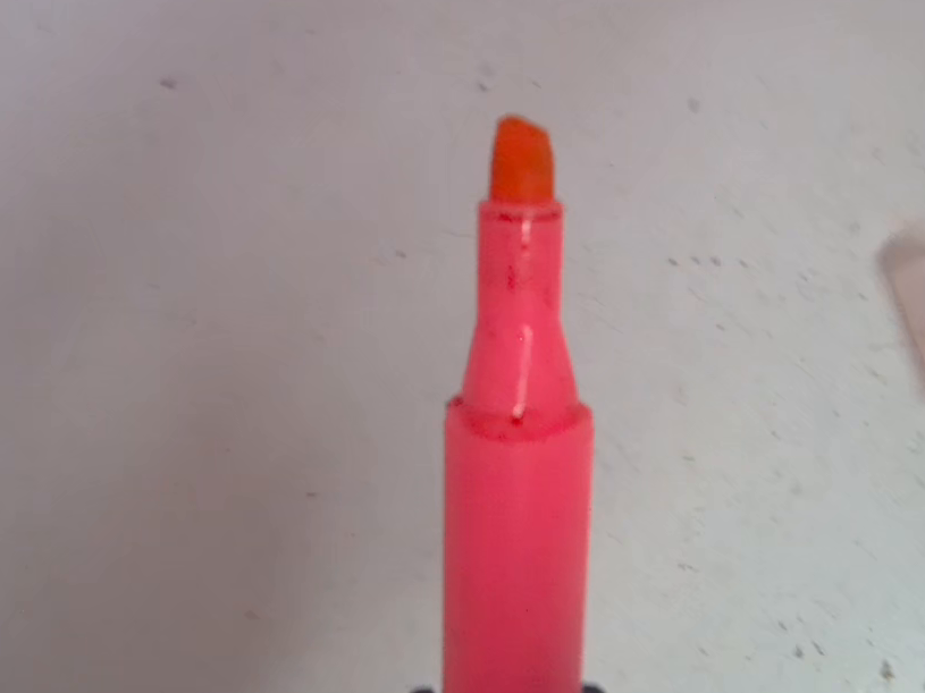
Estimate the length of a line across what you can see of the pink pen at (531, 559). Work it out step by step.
Physical span ≈ 1.3 cm
Opposite edges: (445, 558), (586, 560)
Apparent span = √((586 - 445)² + (560 - 558)²) = 141 px
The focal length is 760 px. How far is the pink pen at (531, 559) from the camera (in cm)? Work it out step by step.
Distance from the camera = focal length · physical span / apparent span = 760 · 1.3 / 141 = 7.0 cm
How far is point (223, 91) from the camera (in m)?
0.251
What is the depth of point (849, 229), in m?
0.205
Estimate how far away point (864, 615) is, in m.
0.190
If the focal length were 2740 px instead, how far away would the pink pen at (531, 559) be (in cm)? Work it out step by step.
Distance from the camera = focal length · physical span / apparent span = 2740 · 1.3 / 141 = 25.3 cm
